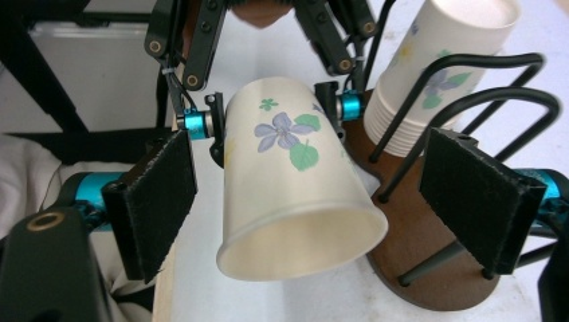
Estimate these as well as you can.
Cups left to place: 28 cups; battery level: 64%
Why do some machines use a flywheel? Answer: A flywheel stores spinning energy and helps keep the machine's speed steady.
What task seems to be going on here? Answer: Handling paper cups at a cup holder
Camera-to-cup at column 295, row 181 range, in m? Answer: 0.095 metres
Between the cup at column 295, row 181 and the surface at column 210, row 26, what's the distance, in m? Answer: 0.089 metres
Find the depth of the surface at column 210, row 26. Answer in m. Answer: 0.135 metres
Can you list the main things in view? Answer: Paper cups, black wire holder with brown base, gripper parts, pale cloth, white tabletop
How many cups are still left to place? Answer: 28 cups
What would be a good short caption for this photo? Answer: Flowery paper cup beside a wire-loop holder
